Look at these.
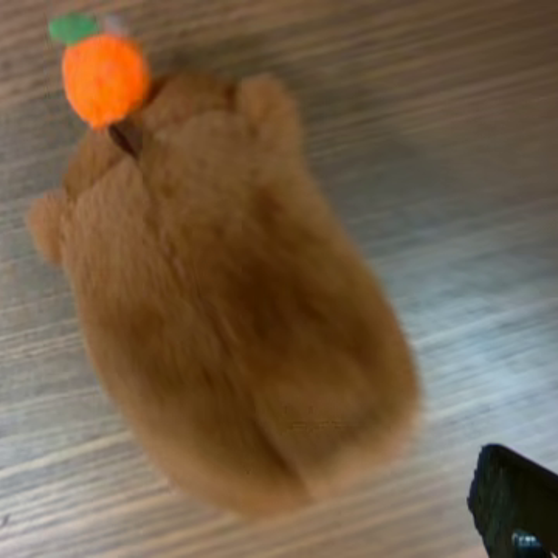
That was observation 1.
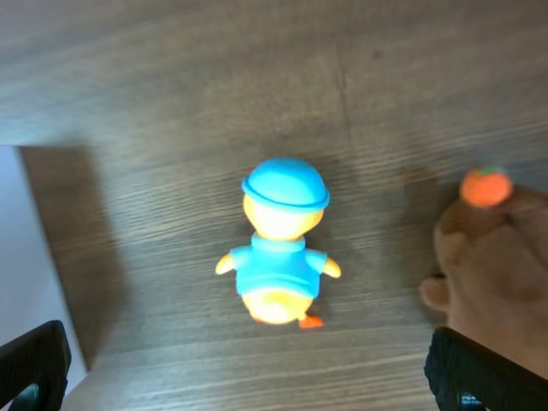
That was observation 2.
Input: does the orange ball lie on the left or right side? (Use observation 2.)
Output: right
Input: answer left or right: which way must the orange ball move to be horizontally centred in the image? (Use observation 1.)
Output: right
